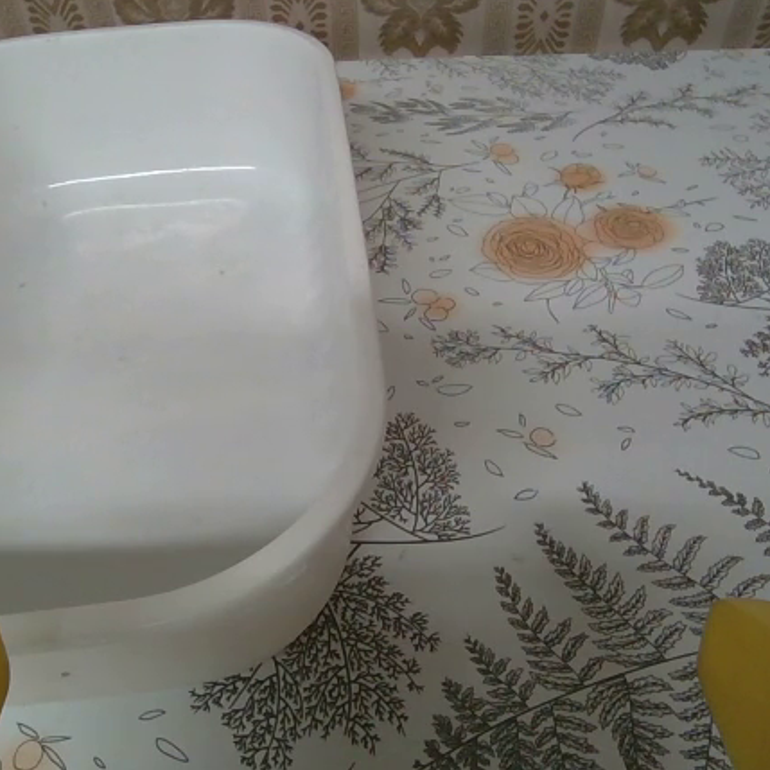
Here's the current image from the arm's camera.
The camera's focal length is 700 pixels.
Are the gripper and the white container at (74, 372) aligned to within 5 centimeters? No
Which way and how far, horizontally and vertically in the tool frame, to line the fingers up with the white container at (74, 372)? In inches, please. 3.6 inches to the left, 1.1 inches down
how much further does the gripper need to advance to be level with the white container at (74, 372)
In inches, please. 5.7 inches
